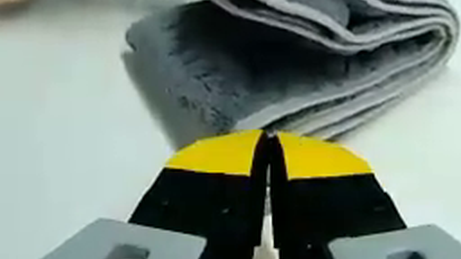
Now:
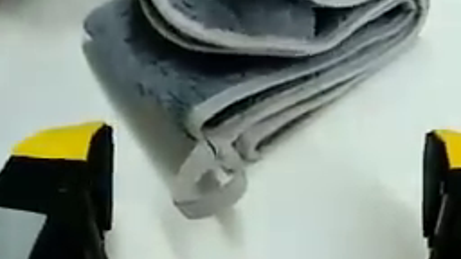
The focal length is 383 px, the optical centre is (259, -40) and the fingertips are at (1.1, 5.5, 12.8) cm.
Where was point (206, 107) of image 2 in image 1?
[247, 123]
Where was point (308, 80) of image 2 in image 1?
[342, 102]
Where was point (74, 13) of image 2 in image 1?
[110, 23]
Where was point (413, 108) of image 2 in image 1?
[436, 136]
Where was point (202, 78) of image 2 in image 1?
[245, 94]
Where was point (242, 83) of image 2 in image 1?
[281, 102]
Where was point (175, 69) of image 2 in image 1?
[218, 85]
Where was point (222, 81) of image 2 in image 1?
[263, 99]
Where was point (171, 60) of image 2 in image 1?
[216, 76]
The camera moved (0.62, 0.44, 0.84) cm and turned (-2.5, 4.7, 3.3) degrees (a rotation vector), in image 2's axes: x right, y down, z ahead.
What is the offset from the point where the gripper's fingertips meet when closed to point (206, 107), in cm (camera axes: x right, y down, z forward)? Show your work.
Same point in image 1: (247, 123)
Lens distortion: too large to triangulate
Depth ≈ 14.1 cm
Right of the camera ≈ -2.1 cm
Down from the camera ≈ 5.7 cm
Offset = (right, down, depth) - fingertips = (-2.1, 5.7, 14.1) - (1.1, 5.5, 12.8) = (-3.2, 0.2, 1.3) cm
Would closing now pinch that exact spot? maybe
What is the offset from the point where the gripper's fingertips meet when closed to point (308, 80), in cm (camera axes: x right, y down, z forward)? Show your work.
Same point in image 1: (342, 102)
Lens distortion: too large to triangulate
Depth ≈ 18.1 cm
Right of the camera ≈ 2.4 cm
Down from the camera ≈ 5.9 cm
Offset = (right, down, depth) - fingertips = (2.4, 5.9, 18.1) - (1.1, 5.5, 12.8) = (1.3, 0.4, 5.3) cm
Would closing now pinch that exact spot? no
